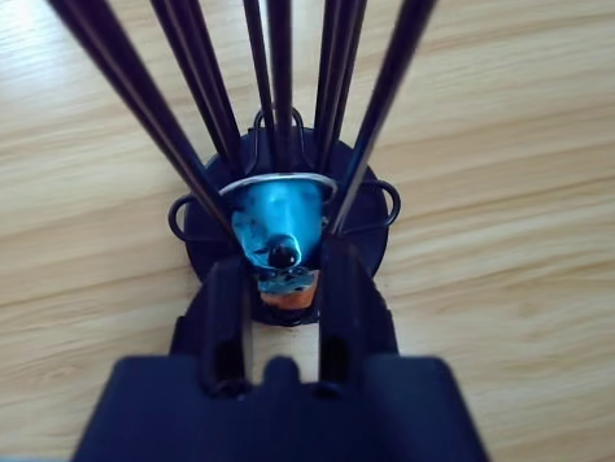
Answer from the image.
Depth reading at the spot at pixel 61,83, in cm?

23.2

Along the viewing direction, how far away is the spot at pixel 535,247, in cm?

22.3

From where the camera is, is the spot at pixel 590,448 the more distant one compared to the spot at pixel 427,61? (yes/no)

no

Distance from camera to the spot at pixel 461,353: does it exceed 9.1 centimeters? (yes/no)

yes

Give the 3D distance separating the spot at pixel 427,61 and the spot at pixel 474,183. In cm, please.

8.0

